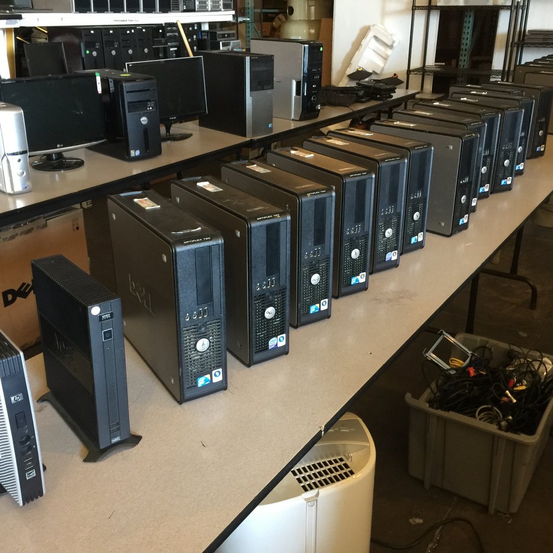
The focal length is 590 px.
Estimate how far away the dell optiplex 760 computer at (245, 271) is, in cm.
114.6
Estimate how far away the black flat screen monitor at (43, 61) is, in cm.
339.6
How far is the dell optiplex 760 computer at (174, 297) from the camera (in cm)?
105.4
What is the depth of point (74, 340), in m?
0.940
